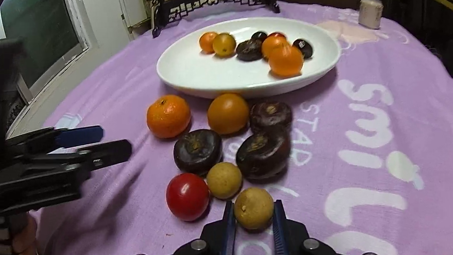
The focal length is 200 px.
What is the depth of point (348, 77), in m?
0.23
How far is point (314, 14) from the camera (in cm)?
44.6
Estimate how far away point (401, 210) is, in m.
0.12
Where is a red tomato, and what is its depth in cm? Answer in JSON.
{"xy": [187, 197], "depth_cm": 11.9}
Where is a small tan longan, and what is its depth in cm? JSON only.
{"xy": [253, 208], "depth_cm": 10.7}
